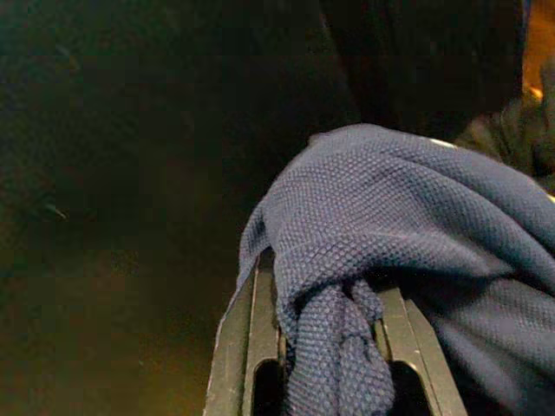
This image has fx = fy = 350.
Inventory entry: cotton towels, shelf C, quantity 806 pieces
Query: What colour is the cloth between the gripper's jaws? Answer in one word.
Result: Blue
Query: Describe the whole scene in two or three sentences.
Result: A bunched-up, textured blue cloth is pinched between the two jaws of a gripper and drapes off to the right. Most of the background is very dark, especially on the left. At the right edge there is a patch of orange and some dim, unclear shapes.
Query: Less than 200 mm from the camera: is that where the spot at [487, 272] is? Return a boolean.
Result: True
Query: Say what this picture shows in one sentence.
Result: A gripper is holding a piece of textured cloth above a dark surface.
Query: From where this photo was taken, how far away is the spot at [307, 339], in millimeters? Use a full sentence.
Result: The depth of the spot at [307, 339] is 63 mm.
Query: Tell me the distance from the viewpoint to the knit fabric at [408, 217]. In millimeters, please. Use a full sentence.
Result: The camera's distance to the knit fabric at [408, 217] comes out to 77 mm.
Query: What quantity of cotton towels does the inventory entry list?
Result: 806 pieces
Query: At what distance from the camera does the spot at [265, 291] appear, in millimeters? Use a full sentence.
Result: Along the camera's viewing axis, the spot at [265, 291] is 76 mm out.
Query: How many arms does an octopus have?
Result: Eight arms
